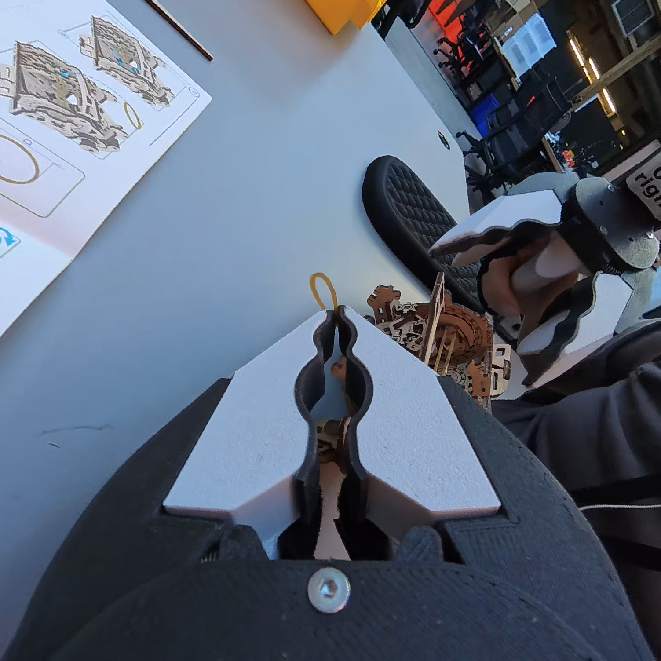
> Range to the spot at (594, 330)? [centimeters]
The camera is 19.7cm from the spot at (594, 330).
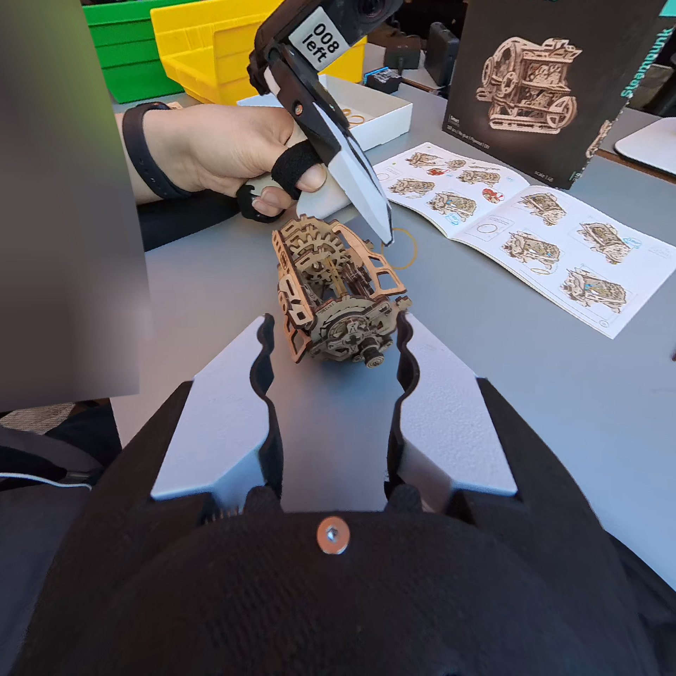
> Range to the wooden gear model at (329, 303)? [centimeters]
The camera is 14.1cm from the wooden gear model at (329, 303).
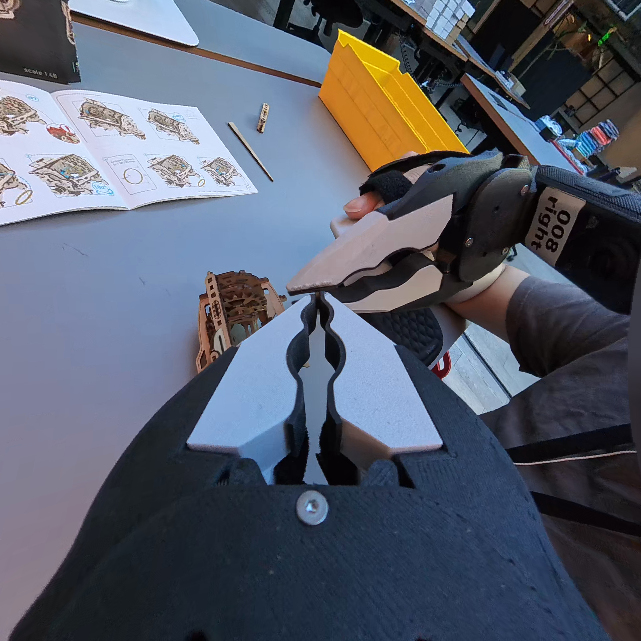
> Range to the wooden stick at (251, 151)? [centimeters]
The camera is 37.0cm from the wooden stick at (251, 151).
